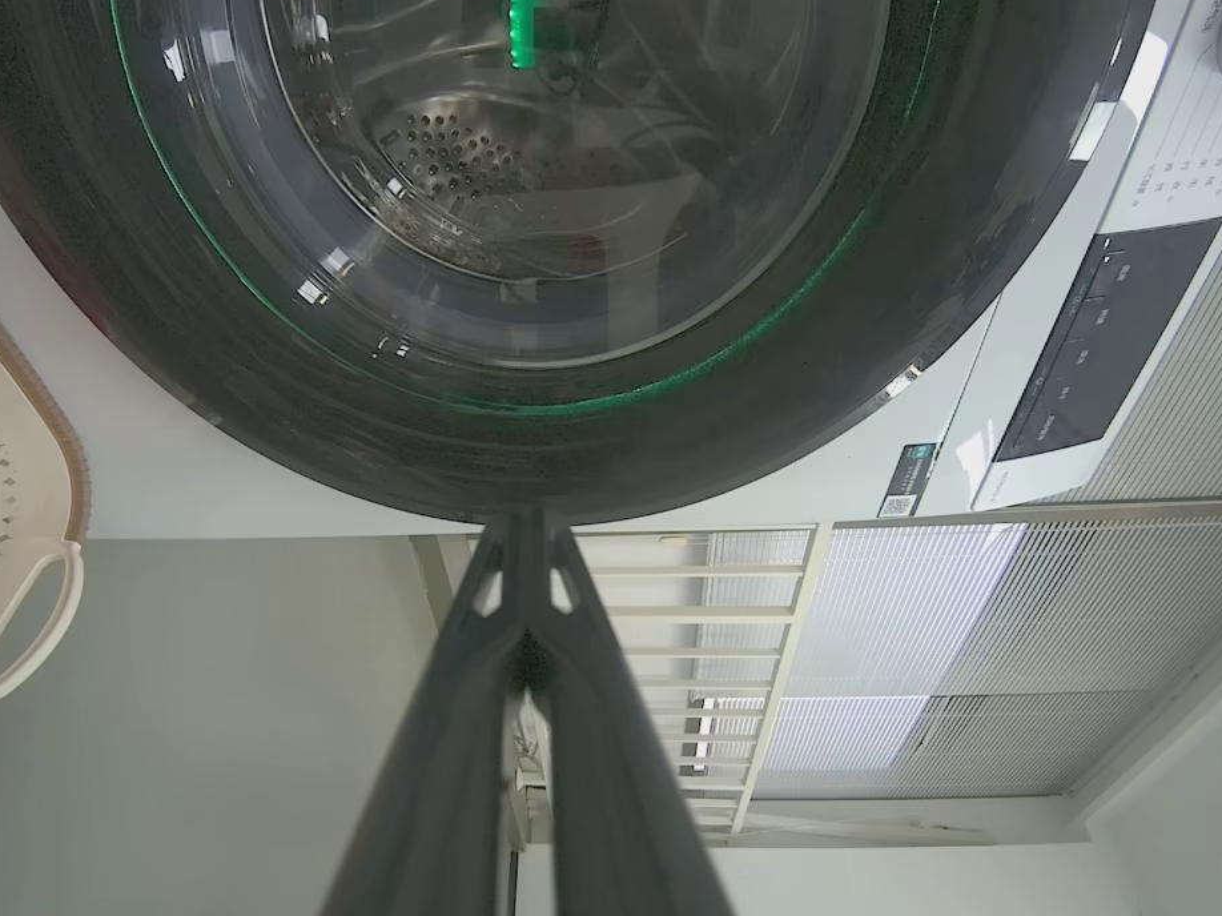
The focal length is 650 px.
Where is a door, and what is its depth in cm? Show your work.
Pixel: (112, 289)
Edge pixels: (27, 240), (1038, 240)
Span in pixels = 1038 − 27 = 1011 px
Actual span ≈ 47.7 cm
Depth = focal length × actual span ÷ span in pixels = 650 × 47.7 ÷ 1011 = 30.7 cm
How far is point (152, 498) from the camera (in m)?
0.490
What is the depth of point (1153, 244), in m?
0.339
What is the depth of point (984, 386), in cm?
39.6
